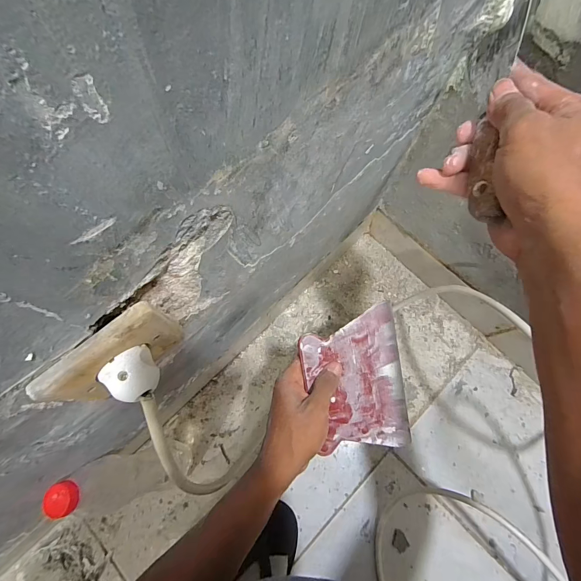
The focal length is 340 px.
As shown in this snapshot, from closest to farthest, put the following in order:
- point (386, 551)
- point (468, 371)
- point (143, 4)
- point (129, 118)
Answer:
point (143, 4) → point (129, 118) → point (386, 551) → point (468, 371)

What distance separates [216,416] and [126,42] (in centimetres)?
53.6

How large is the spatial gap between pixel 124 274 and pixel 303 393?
235mm

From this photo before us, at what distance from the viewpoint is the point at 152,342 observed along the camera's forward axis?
23.4 cm

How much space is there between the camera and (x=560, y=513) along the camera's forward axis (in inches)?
8.31

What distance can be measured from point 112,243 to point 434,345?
0.56 meters

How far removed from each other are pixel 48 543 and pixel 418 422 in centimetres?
58.3

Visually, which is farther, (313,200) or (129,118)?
(313,200)

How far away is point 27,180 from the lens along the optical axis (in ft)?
0.35

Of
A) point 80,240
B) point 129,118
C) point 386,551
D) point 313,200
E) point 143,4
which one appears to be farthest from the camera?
point 386,551

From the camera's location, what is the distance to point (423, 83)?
0.29 metres

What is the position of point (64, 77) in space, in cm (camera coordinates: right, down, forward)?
(-6.3, -5.9, 9.3)

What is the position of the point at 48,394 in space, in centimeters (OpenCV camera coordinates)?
(-13.7, 5.9, 19.0)

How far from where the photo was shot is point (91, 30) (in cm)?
9.0

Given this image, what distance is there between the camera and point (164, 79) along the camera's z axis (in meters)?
0.12

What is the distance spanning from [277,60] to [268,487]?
346mm

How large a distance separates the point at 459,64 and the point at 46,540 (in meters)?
0.79

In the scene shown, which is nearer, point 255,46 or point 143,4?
point 143,4

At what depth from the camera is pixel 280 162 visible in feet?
0.70

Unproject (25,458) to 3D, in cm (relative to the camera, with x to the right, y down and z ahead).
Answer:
(-19.8, 12.6, 25.2)

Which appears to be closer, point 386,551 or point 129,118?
point 129,118

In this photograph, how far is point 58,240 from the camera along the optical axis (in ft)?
0.43

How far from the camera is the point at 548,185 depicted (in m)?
0.18
